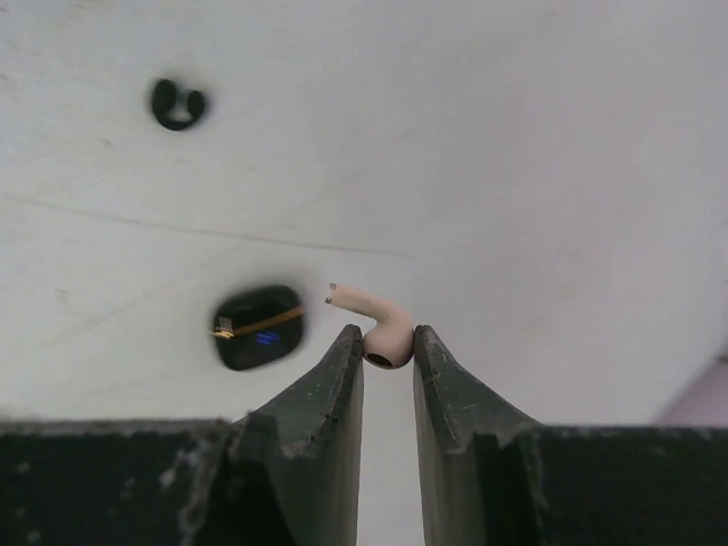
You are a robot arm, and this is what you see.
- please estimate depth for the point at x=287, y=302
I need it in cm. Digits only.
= 27.7
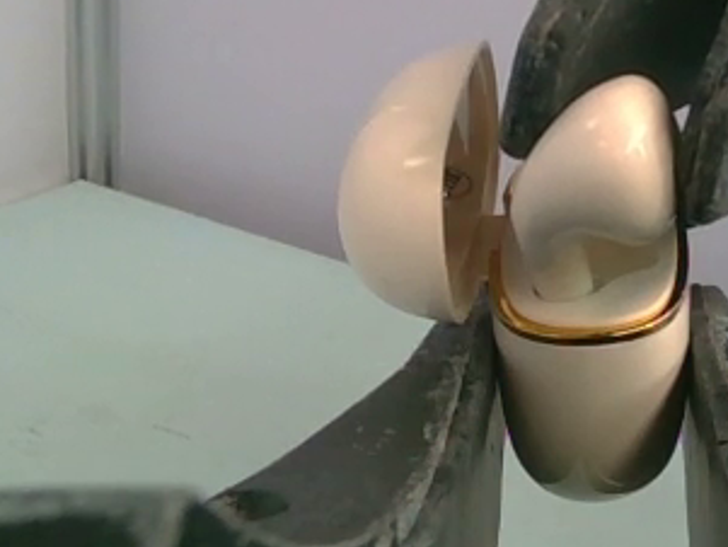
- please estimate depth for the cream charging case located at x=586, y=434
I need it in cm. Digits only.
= 11.7
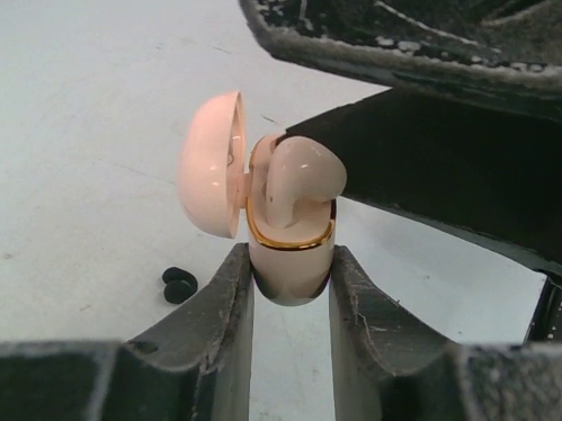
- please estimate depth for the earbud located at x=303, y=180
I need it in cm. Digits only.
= 11.3
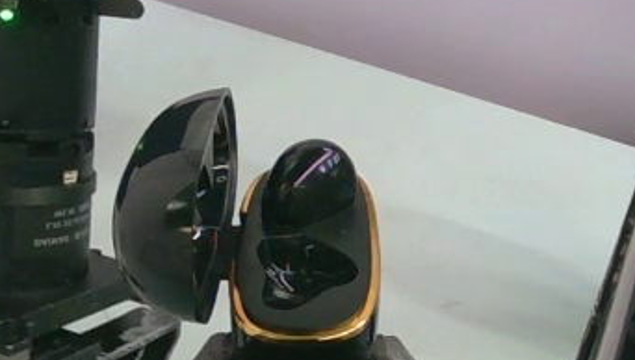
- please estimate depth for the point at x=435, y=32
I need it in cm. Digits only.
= 77.2
